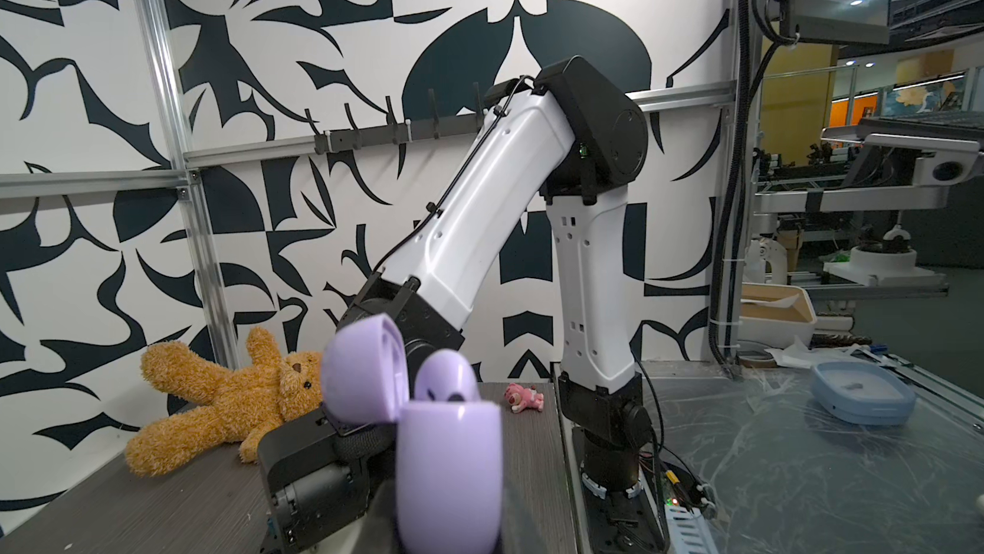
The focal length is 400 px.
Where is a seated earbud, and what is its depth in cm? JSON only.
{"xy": [446, 377], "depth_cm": 7.3}
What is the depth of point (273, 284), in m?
0.871
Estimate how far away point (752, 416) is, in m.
0.578
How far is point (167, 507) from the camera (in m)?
0.520
